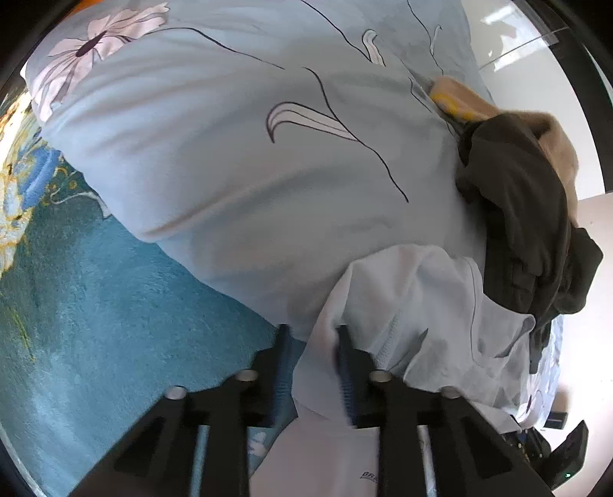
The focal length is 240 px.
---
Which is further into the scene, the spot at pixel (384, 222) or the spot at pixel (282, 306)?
The spot at pixel (384, 222)
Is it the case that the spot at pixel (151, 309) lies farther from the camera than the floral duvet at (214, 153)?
Yes
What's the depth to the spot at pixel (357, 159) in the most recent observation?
5.6 inches
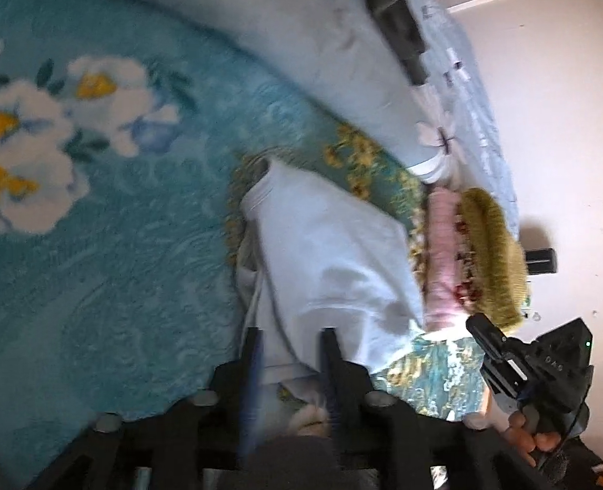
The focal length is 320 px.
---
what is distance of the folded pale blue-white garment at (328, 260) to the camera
10.6 inches
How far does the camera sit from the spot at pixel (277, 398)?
10.3 inches
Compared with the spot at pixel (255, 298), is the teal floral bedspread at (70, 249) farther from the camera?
No
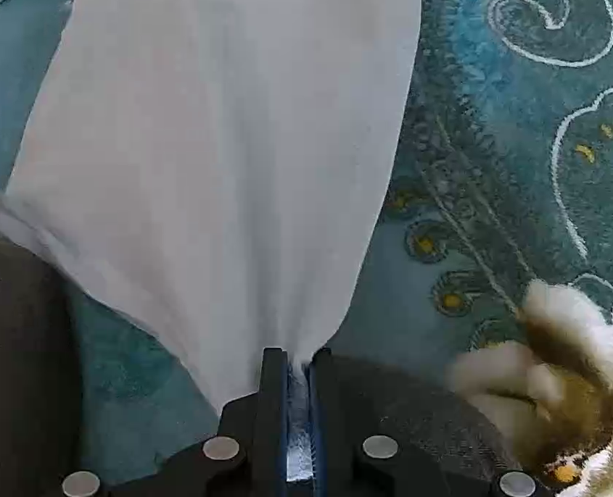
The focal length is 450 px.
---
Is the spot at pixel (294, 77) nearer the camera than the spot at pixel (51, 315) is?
Yes
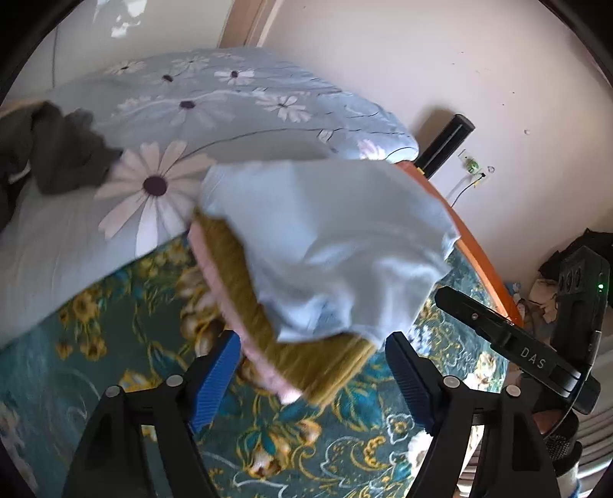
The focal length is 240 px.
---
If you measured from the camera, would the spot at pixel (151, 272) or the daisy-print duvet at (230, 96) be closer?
The spot at pixel (151, 272)
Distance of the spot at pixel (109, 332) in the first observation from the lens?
4.4 inches
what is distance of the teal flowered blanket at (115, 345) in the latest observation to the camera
7.7 inches
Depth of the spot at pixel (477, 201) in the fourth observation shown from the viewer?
49.6 inches
